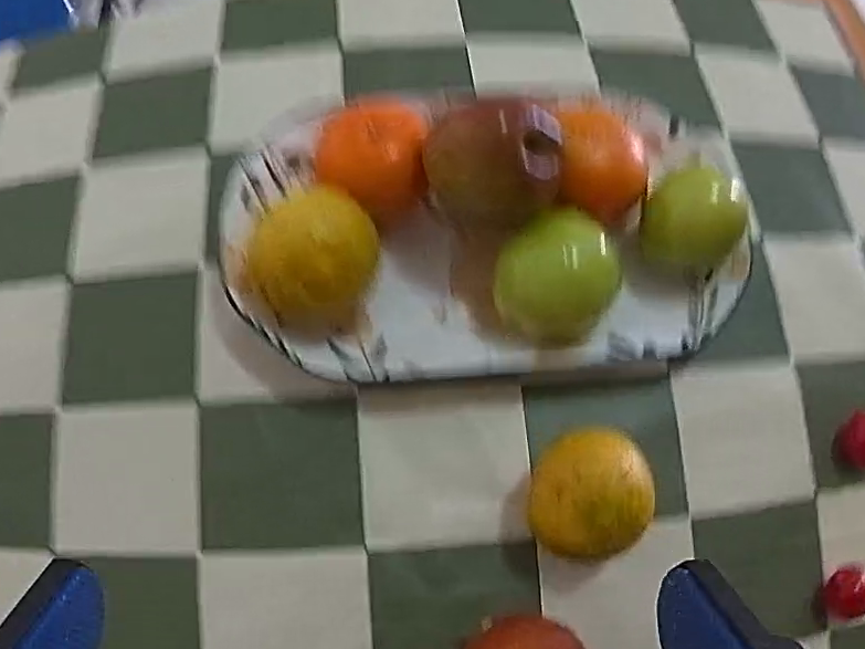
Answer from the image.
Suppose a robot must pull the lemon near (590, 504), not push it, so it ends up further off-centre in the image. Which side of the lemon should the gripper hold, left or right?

Right.

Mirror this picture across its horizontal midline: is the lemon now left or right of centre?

Right.

